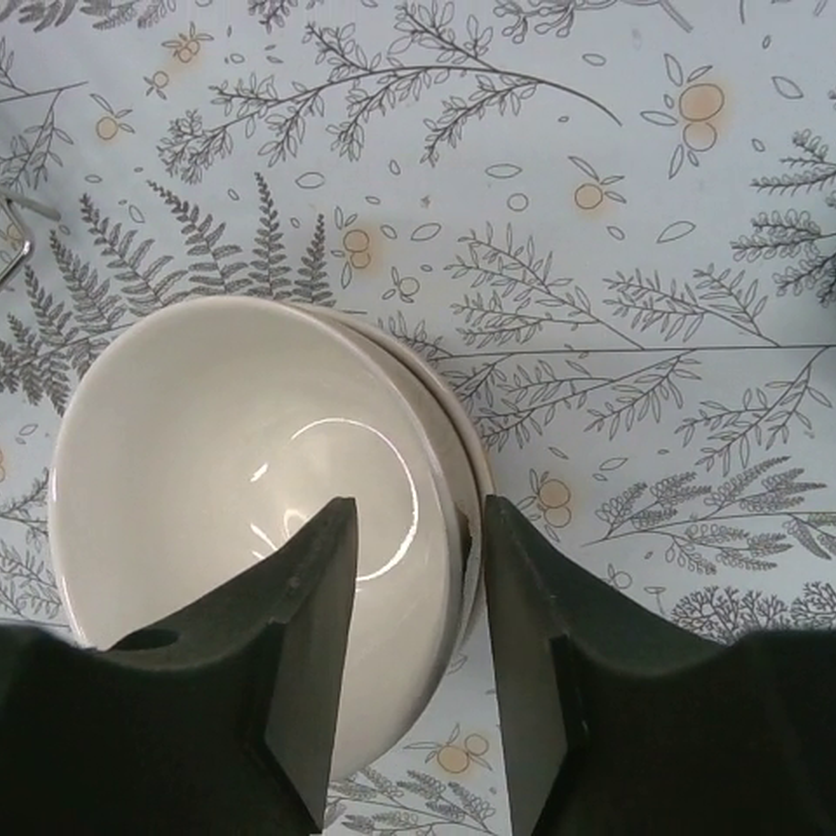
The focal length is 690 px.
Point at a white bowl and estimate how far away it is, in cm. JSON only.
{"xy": [234, 413], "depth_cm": 19.6}
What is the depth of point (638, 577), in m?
0.23
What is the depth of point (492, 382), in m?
0.23
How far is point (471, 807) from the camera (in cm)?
25.0
